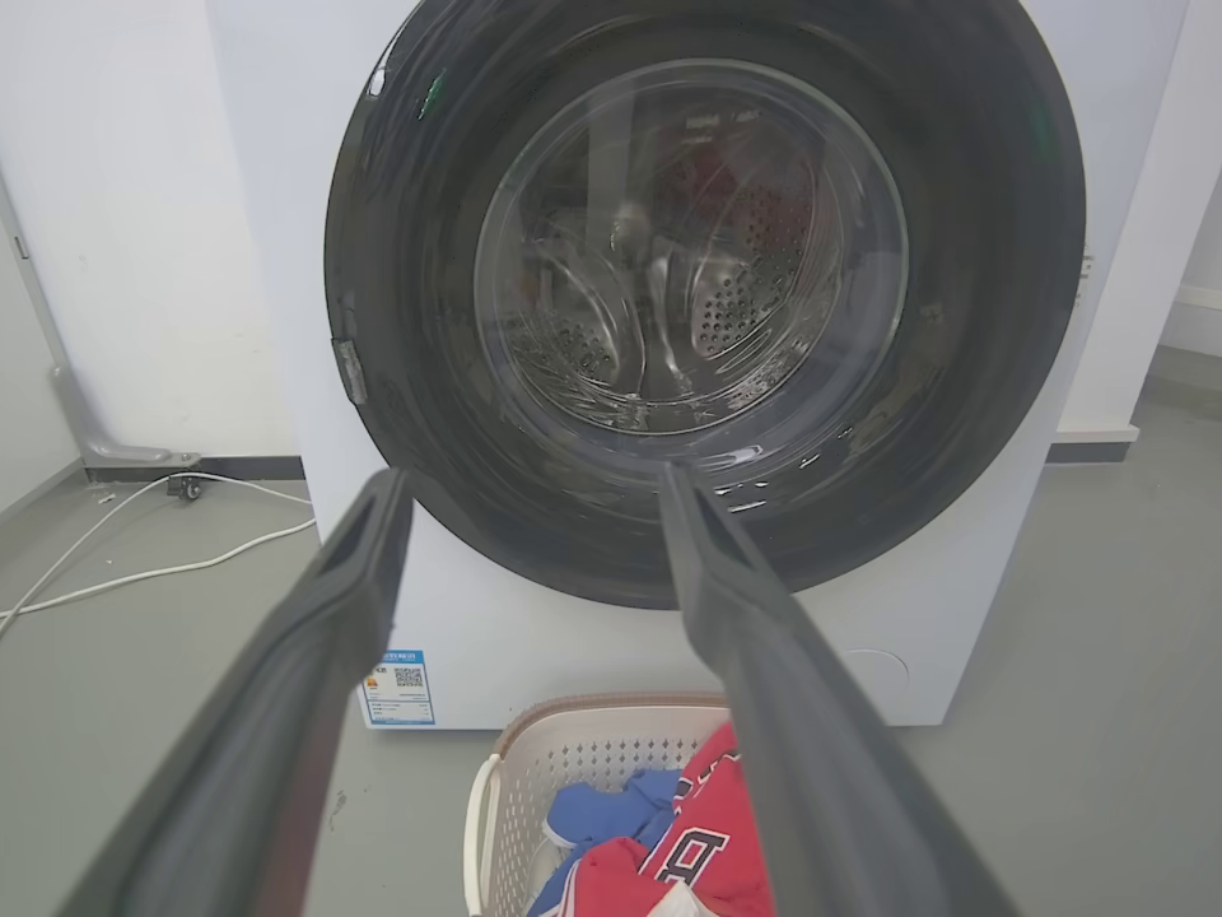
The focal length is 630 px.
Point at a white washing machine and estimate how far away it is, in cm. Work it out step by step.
Location: (662, 231)
Edge pixels: (287, 364), (1074, 364)
Size in the image = 1074 − 287 = 787 px
Actual size ≈ 58.5 cm
Depth = focal length × actual size / size in the image = 630 × 58.5 / 787 = 46.8 cm
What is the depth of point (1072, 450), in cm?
113.5
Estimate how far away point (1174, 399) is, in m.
1.356
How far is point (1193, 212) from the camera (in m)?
0.943
